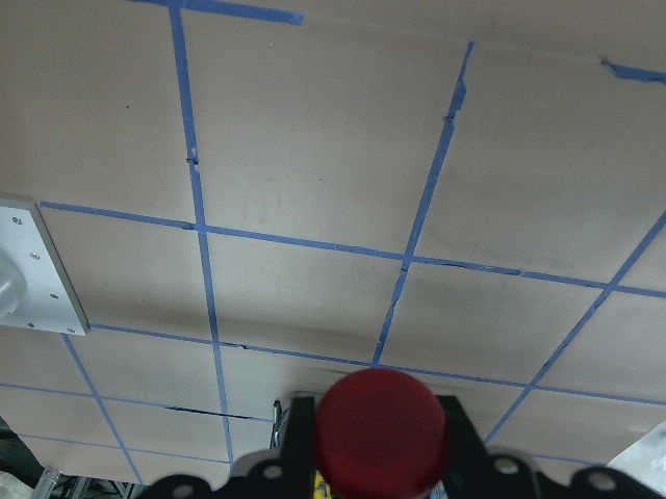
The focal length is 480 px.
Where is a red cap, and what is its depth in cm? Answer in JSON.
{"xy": [380, 423], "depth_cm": 12.8}
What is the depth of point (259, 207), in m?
0.521
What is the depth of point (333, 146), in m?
0.458
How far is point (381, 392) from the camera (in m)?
0.134
